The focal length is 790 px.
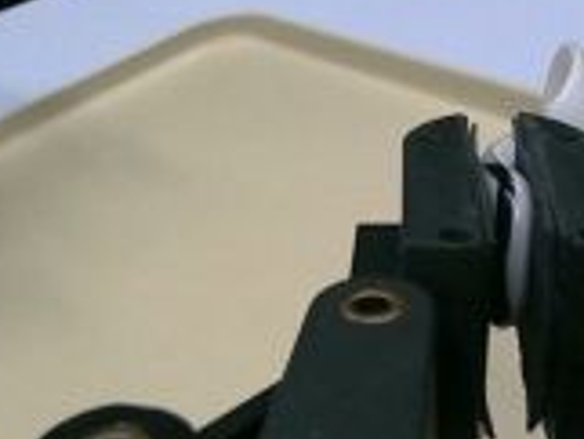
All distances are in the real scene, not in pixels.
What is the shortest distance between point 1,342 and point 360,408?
228mm

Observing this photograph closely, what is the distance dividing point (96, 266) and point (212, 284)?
0.156 feet

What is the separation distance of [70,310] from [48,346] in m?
0.015

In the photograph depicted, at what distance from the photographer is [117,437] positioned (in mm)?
66

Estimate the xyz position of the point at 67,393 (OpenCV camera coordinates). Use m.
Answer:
(-0.063, 0.049, 0.244)

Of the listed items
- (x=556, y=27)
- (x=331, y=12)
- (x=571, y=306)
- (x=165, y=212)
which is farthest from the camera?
(x=331, y=12)

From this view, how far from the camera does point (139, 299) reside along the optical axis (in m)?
0.269

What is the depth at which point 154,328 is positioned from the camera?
256mm

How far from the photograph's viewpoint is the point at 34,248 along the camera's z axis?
1.008 ft

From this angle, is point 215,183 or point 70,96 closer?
point 215,183

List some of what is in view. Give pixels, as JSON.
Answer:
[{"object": "spoon", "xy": [578, 107]}]

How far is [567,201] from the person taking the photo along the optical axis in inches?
3.31

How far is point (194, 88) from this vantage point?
0.379 meters

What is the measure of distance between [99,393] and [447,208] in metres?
0.177

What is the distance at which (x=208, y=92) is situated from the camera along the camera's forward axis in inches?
14.68

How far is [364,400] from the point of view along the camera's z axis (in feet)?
0.208

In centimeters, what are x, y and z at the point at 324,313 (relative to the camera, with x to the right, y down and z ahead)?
(0.3, 0.9, 7.5)

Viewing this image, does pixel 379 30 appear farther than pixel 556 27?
Yes
